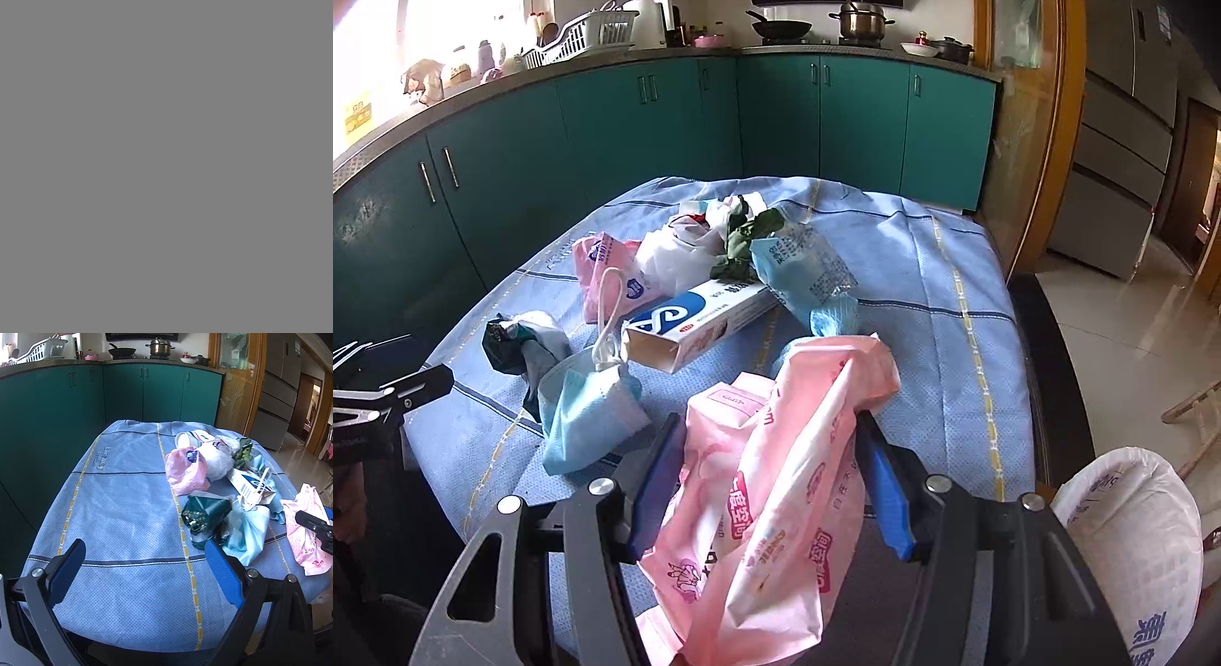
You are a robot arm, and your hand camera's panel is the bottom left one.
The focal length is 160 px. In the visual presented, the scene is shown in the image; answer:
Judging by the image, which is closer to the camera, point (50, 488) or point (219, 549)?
point (219, 549)

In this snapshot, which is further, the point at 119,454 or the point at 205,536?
the point at 119,454

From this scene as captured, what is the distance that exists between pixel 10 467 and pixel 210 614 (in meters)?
0.68

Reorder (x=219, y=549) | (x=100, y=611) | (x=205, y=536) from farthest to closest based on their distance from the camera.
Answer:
(x=205, y=536) → (x=100, y=611) → (x=219, y=549)

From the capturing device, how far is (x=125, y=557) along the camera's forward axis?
0.17 m

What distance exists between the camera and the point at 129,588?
14.6 cm

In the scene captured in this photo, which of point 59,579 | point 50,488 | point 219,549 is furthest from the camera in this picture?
point 50,488

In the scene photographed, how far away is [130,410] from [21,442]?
1.36 m

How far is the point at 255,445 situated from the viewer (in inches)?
17.88

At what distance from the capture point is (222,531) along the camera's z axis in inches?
6.82

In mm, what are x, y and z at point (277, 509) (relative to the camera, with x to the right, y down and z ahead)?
(201, 19, 233)

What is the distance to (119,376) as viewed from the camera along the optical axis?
3.935ft

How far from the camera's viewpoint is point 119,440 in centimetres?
35.6

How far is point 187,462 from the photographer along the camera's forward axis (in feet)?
0.74

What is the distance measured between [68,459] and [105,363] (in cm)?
113.8

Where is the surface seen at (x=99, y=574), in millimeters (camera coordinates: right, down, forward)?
(-71, 84, 149)

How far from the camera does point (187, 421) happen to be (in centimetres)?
166.5

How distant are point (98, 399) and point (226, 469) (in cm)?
149.1

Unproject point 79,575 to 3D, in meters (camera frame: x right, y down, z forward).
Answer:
(-0.093, 0.087, 0.143)

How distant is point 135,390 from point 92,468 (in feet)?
5.02

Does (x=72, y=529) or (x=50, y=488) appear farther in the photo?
(x=50, y=488)

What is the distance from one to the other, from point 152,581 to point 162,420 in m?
1.78

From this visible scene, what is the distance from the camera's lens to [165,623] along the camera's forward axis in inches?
4.86
